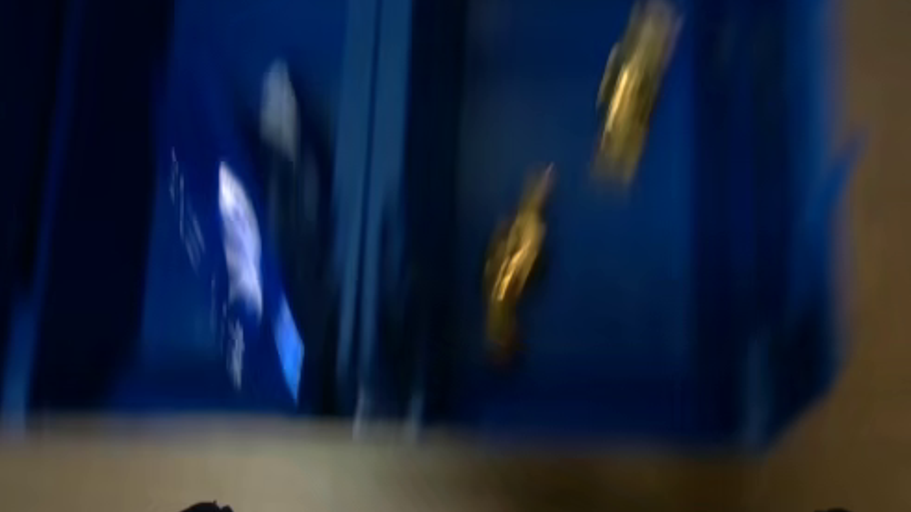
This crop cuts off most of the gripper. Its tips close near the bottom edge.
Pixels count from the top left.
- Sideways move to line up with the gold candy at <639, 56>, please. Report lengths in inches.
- 1.4 inches to the right.
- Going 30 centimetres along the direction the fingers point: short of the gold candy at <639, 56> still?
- No.
